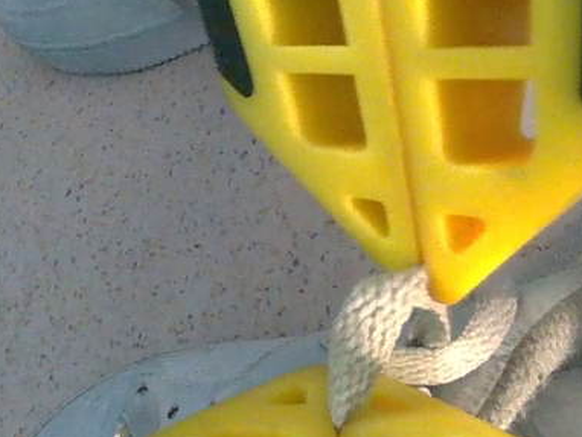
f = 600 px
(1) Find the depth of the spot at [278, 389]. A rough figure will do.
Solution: 8 centimetres.
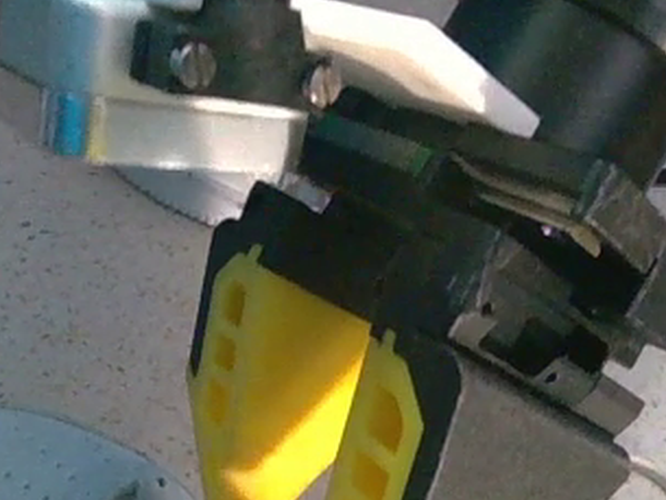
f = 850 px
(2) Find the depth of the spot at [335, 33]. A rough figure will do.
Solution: 13 centimetres.
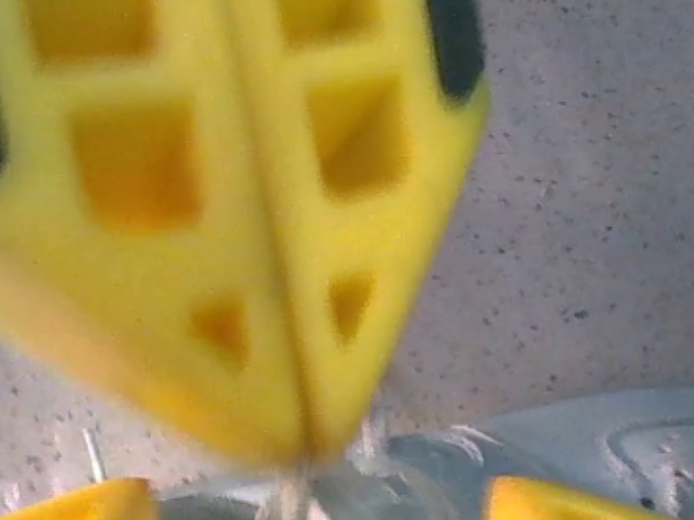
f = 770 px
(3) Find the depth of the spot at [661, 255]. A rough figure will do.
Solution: 32 centimetres.
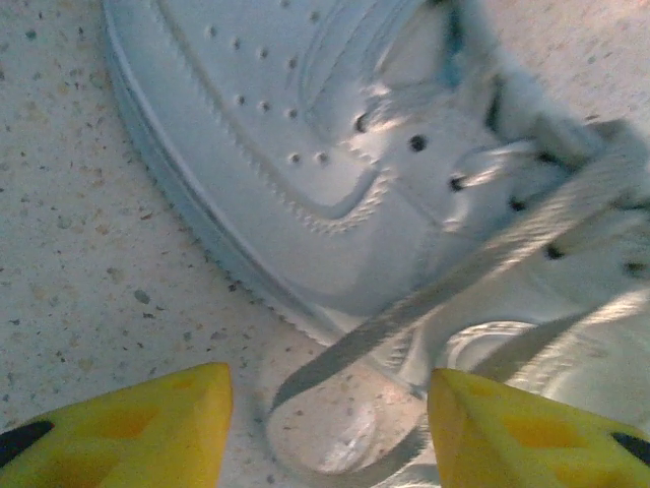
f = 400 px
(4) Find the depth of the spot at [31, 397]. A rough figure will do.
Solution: 12 centimetres.
